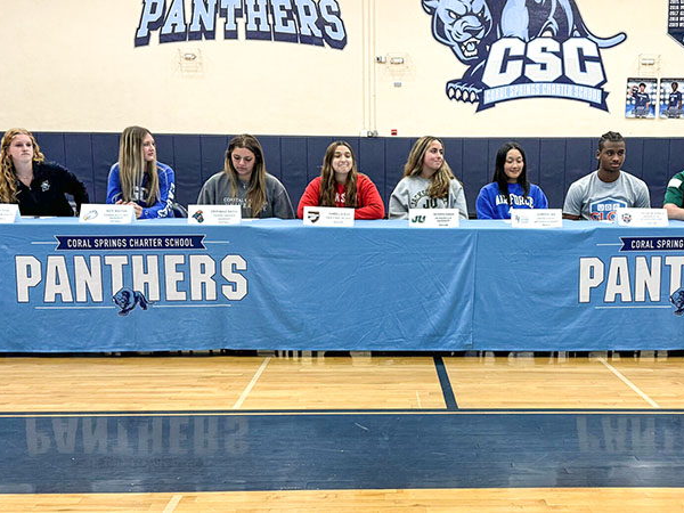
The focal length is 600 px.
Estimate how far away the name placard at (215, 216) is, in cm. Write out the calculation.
Endpoints: (188, 215), (241, 215)
True size ≈ 27.5 cm
Size in pixels = 241 - 188 = 53 px
Distance from the camera = focal length · true size / size in pixels = 600 · 27.5 / 53 = 311.3 cm
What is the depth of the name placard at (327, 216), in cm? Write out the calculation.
Endpoints: (300, 217), (354, 218)
True size ≈ 28.6 cm
Size in pixels = √((354 - 300)² + (218 - 217)²) = 54 px
Distance from the camera = focal length · true size / size in pixels = 600 · 28.6 / 54 = 317.8 cm
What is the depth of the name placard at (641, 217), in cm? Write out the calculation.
Endpoints: (614, 217), (668, 217)
True size ≈ 28.1 cm
Size in pixels = 668 - 614 = 54 px
Distance from the camera = focal length · true size / size in pixels = 600 · 28.1 / 54 = 312.2 cm
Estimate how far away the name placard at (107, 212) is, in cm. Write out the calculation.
Endpoints: (79, 213), (135, 213)
True size ≈ 28.7 cm
Size in pixels = 135 - 79 = 56 px
Distance from the camera = focal length · true size / size in pixels = 600 · 28.7 / 56 = 307.5 cm
